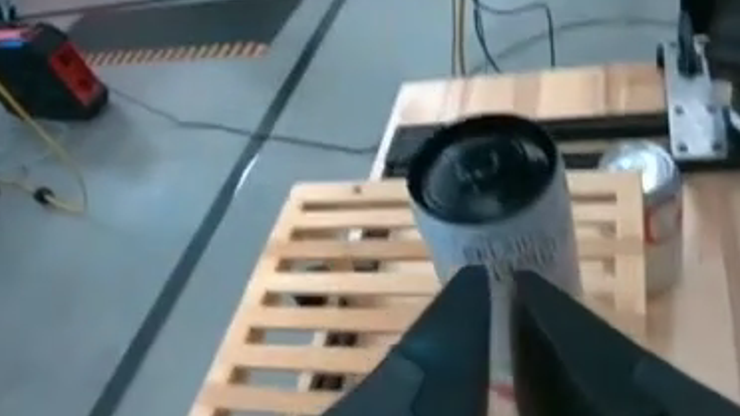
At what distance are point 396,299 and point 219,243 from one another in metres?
1.745

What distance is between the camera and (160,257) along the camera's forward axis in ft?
6.985

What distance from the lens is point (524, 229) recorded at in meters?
0.206

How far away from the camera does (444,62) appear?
2.334 meters

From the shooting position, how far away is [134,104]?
9.423 ft

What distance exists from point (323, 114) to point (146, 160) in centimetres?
71.4

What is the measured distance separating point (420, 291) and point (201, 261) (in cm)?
174.9

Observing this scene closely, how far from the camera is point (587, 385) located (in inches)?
2.53

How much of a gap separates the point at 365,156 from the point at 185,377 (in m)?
0.851

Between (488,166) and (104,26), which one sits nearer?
(488,166)

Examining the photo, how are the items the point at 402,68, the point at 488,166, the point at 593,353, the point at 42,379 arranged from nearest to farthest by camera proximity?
the point at 593,353 < the point at 488,166 < the point at 42,379 < the point at 402,68

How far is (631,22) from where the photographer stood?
2.172 metres

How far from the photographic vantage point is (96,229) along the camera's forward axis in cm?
234.3

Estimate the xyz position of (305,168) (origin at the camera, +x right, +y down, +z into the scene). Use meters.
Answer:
(-0.210, -0.135, 2.192)

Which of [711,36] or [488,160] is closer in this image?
[488,160]

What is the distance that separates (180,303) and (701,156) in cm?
166.0

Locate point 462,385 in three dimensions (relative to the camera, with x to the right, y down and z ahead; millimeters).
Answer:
(10, 18, 65)

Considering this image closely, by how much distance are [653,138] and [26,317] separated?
6.805ft

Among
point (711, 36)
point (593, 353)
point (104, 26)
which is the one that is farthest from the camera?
point (104, 26)

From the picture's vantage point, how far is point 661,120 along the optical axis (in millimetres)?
619

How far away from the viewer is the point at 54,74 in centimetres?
271.6

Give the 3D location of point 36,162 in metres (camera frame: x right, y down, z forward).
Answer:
(-1.360, -0.192, 2.793)

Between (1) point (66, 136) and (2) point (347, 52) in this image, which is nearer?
(2) point (347, 52)
